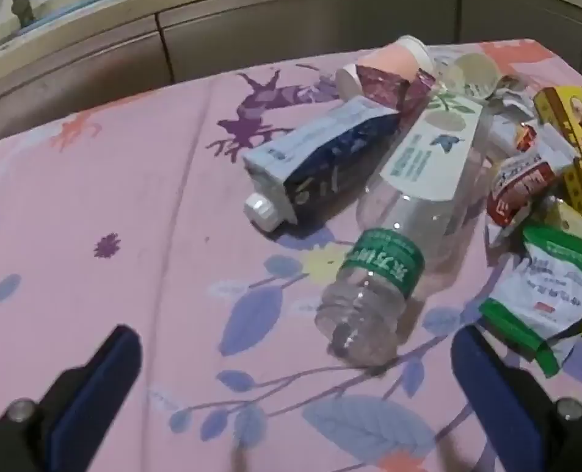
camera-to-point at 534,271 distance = 196 millimeters
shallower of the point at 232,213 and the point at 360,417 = the point at 360,417
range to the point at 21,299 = 252 millimeters
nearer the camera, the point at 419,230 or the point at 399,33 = the point at 419,230
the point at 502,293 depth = 195 millimeters
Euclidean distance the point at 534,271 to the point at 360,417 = 136 millimeters
